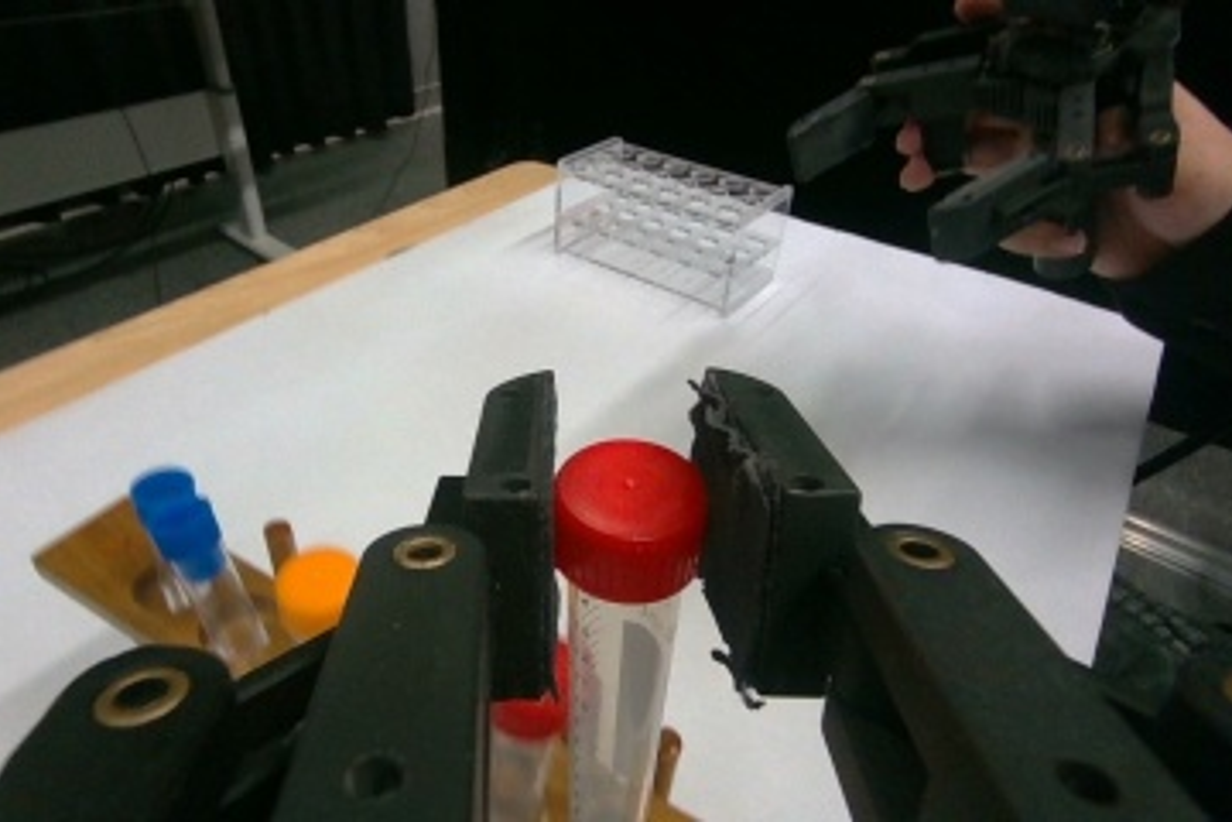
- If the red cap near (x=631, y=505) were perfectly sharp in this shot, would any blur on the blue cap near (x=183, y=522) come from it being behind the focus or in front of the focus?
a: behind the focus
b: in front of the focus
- a
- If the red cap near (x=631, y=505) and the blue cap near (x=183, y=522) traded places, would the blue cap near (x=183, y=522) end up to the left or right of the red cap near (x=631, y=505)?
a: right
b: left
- a
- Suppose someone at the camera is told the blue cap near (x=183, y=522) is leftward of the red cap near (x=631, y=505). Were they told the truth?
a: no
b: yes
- b
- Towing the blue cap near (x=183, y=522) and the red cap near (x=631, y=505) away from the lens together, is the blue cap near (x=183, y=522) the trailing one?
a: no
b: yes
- a
